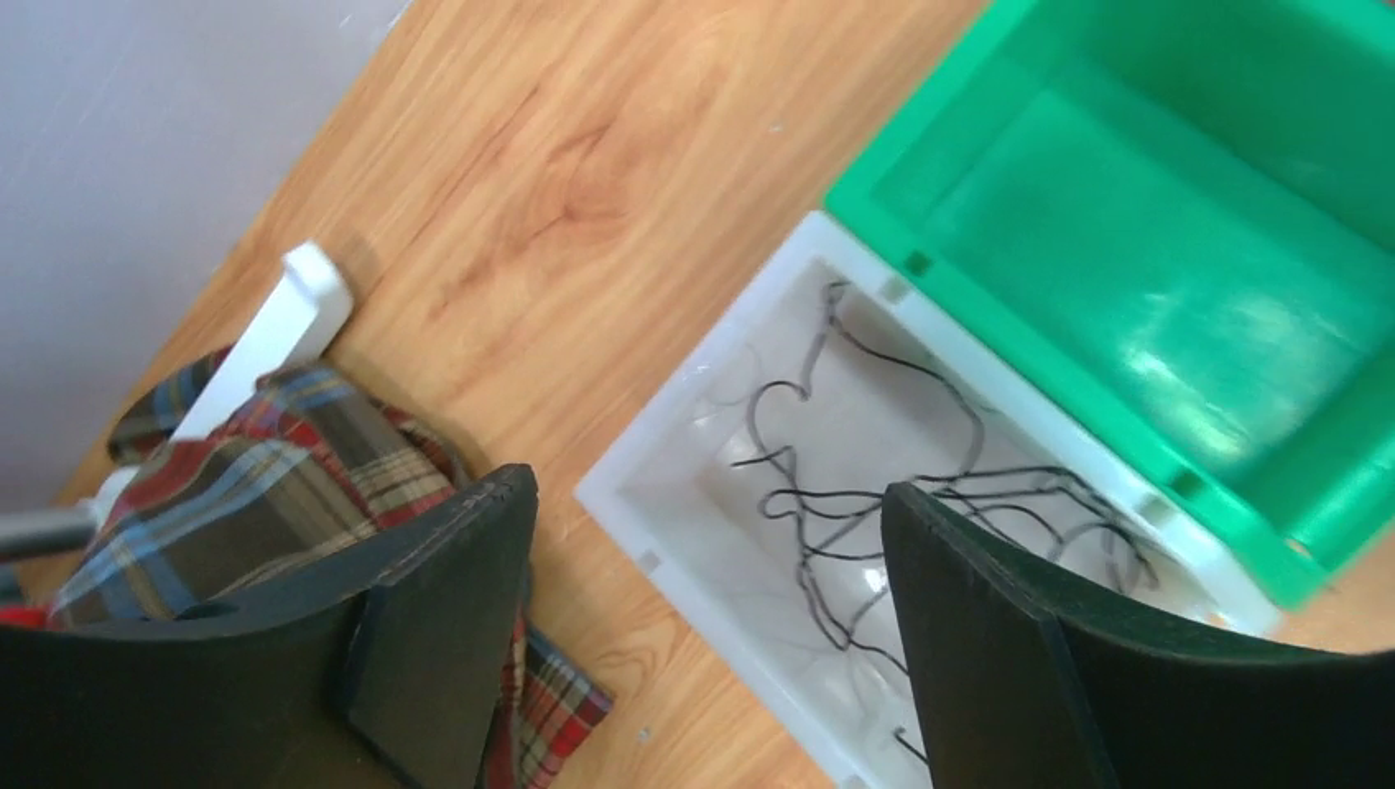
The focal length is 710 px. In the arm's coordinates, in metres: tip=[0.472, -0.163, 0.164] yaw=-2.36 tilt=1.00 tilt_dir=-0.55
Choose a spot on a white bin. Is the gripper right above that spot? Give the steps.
White bin: pixel (879, 428)
Where the gripper would land: (834, 479)
Error right in the image ~ 0.018 m
Error up in the image ~ 0.021 m
Image right, in the arm's axes = (cos(yaw), sin(yaw)) = (cos(-2.36), sin(-2.36)) = (-0.710, -0.704)
Image up, in the arm's axes = (-sin(yaw), cos(yaw)) = (0.704, -0.710)
Move = error right * image right + error up * image up = 0.018 * (-0.710, -0.704) + 0.021 * (0.704, -0.710) = (0.002, -0.028) m
Goal = tip + move = (0.472, -0.163) + (0.002, -0.028) = (0.474, -0.191) m
Length of the move = sqrt(0.002**2 + (-0.028)**2) = 0.028 m
Lined up (within 0.02 m)? 0.028 >= 0.02, so no
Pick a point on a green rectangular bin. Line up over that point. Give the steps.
Green rectangular bin: pixel (1121, 188)
Where the gripper would land: (834, 479)
Error right in the image ~ 0.104 m
Error up in the image ~ 0.107 m
Image right, in the arm's axes = (cos(yaw), sin(yaw)) = (cos(-2.36), sin(-2.36)) = (-0.710, -0.704)
Image up, in the arm's axes = (-sin(yaw), cos(yaw)) = (0.704, -0.710)
Move = error right * image right + error up * image up = 0.104 * (-0.710, -0.704) + 0.107 * (0.704, -0.710) = (0.001, -0.149) m
Goal = tip + move = (0.472, -0.163) + (0.001, -0.149) = (0.473, -0.312) m
Length of the move = sqrt(0.001**2 + (-0.149)**2) = 0.149 m
Lined up before moving (within 0.02 m)? 0.149 >= 0.02, so no
